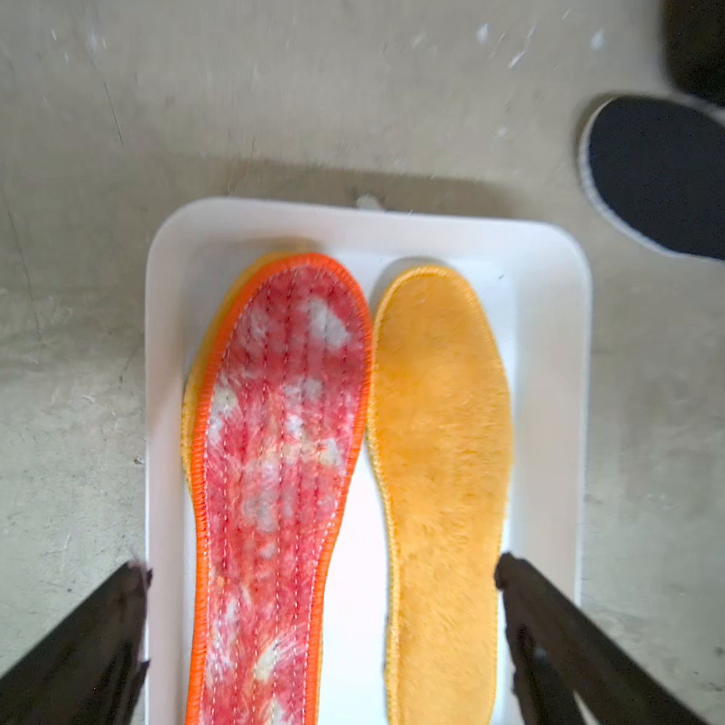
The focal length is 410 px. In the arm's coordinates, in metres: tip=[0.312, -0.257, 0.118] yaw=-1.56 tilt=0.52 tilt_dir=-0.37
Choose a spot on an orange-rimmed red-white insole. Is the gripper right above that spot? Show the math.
Orange-rimmed red-white insole: at (280, 437)
Spot straight below the gripper: (290, 480)
Offset right in the picture: about -0.005 m
Offset up in the picture: about 0.017 m
Picture right, in the arm's axes = (cos(yaw), sin(yaw)) = (cos(-1.56), sin(-1.56)) = (0.011, -1.000)
Picture up, in the arm's axes = (-sin(yaw), cos(yaw)) = (1.000, 0.011)
Move = offset right * picture right + offset up * picture up = -0.005 * (0.011, -1.000) + 0.017 * (1.000, 0.011) = (0.017, 0.005) m
Goal = tip + move = (0.312, -0.257) + (0.017, 0.005) = (0.329, -0.252) m
Length of the move = sqrt(0.017^2 + 0.005^2) = 0.018 m
Lined up (within 0.02 m)? 0.018 < 0.02, so yes
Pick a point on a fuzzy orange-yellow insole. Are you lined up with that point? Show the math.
Fuzzy orange-yellow insole: at (440, 437)
Spot straight below the gripper: (290, 480)
Offset right in the picture: about 0.075 m
Offset up in the picture: about 0.012 m
Picture right, in the arm's axes = (cos(yaw), sin(yaw)) = (cos(-1.56), sin(-1.56)) = (0.011, -1.000)
Picture up, in the arm's axes = (-sin(yaw), cos(yaw)) = (1.000, 0.011)
Move = offset right * picture right + offset up * picture up = 0.075 * (0.011, -1.000) + 0.012 * (1.000, 0.011) = (0.013, -0.075) m
Goal = tip + move = (0.312, -0.257) + (0.013, -0.075) = (0.325, -0.332) m
Length of the move = sqrt(0.013^2 + (-0.075)^2) = 0.076 m
Lined up (within 0.02 m)? 0.076 >= 0.02, so no
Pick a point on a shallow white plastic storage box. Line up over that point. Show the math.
Shallow white plastic storage box: at (551, 267)
Spot straight below the gripper: (290, 480)
Offset right in the picture: about 0.121 m
Offset up in the picture: about 0.089 m
Picture right, in the arm's axes = (cos(yaw), sin(yaw)) = (cos(-1.56), sin(-1.56)) = (0.011, -1.000)
Picture up, in the arm's axes = (-sin(yaw), cos(yaw)) = (1.000, 0.011)
Move = offset right * picture right + offset up * picture up = 0.121 * (0.011, -1.000) + 0.089 * (1.000, 0.011) = (0.090, -0.120) m
Goal = tip + move = (0.312, -0.257) + (0.090, -0.120) = (0.402, -0.377) m
Length of the move = sqrt(0.090^2 + (-0.120)^2) = 0.150 m
Lined up already (within 0.02 m)? 0.150 >= 0.02, so no
